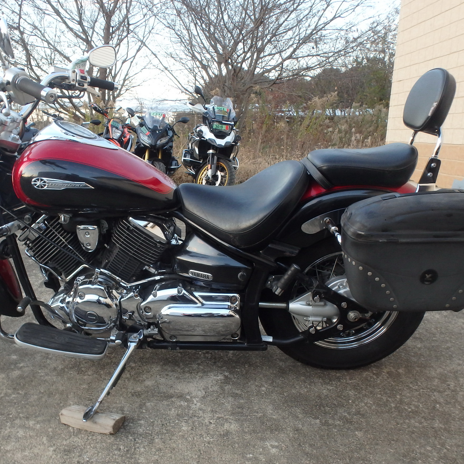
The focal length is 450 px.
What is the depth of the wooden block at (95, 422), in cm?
146.5
